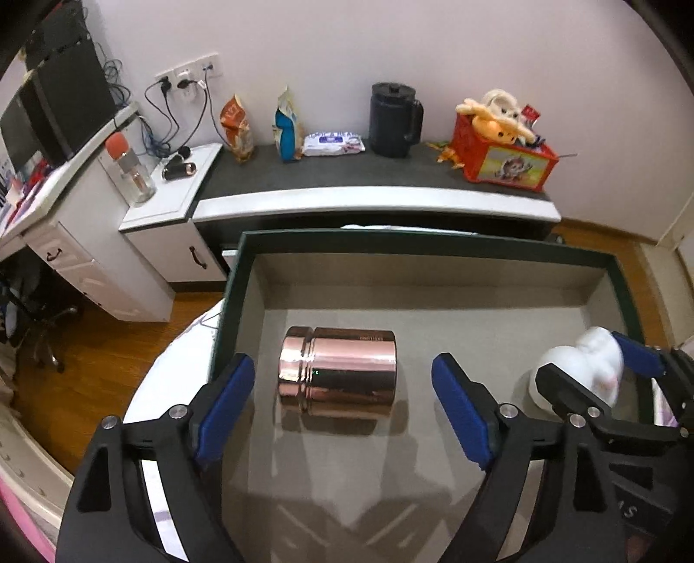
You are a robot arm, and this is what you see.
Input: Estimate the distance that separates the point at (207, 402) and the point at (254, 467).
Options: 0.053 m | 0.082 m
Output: 0.082 m
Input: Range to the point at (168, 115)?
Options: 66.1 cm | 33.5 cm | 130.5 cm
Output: 66.1 cm
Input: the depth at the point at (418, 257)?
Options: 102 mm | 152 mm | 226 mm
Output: 152 mm
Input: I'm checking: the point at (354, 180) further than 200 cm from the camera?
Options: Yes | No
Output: No
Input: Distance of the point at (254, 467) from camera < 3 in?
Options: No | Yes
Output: No
